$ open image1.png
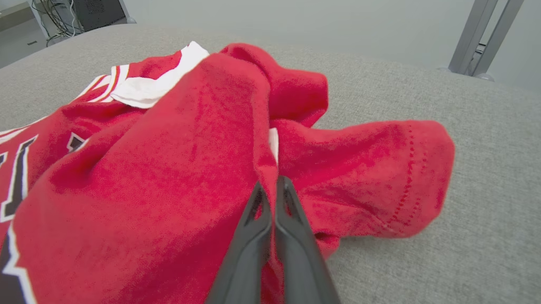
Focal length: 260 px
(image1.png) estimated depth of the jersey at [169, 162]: 11.6cm.
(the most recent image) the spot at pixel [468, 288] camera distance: 11.4cm.
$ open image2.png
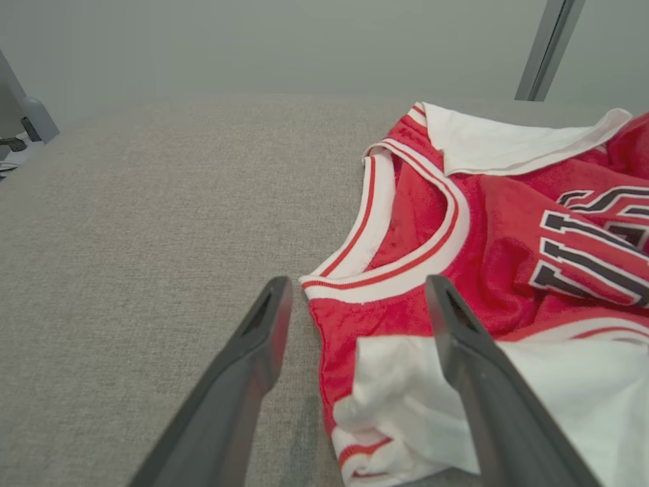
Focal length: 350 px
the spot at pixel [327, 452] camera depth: 14.1cm.
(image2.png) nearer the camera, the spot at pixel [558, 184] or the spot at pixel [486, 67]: The spot at pixel [558, 184].
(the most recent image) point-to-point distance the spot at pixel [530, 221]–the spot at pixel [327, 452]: 14.4cm.
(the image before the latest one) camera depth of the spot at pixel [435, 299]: 11.2cm.
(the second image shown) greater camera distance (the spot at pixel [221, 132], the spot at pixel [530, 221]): The spot at pixel [221, 132].
